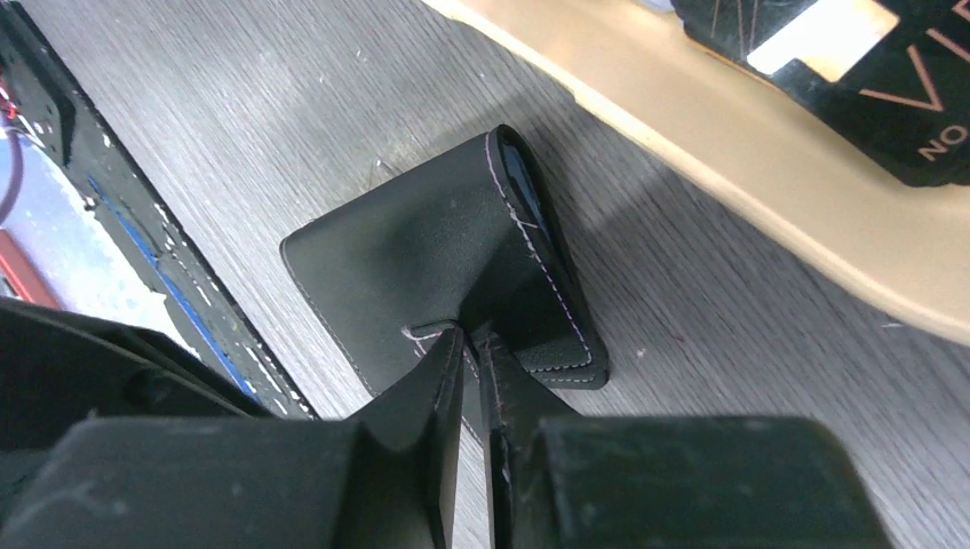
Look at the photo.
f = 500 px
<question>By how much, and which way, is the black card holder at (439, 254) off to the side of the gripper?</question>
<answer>0.008 m to the left</answer>
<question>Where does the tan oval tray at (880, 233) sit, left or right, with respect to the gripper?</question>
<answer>right</answer>
